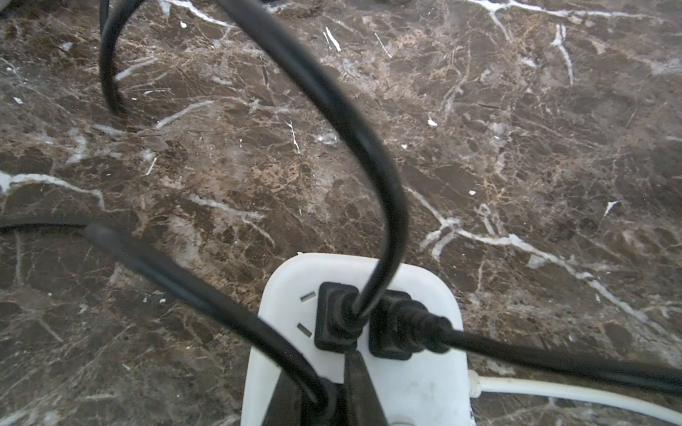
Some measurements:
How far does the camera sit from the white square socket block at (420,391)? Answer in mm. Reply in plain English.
The camera is 121 mm from the white square socket block at (420,391).
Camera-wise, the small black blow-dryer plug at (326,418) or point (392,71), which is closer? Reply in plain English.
The small black blow-dryer plug at (326,418) is nearer.
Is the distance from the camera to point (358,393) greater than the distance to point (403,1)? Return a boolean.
False
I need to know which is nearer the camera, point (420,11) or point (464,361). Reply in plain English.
The nearer one is point (464,361).
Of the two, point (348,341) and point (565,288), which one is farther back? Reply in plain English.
Point (565,288), I'd say.
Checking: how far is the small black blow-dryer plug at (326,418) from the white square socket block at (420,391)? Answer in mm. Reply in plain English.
About 71 mm.
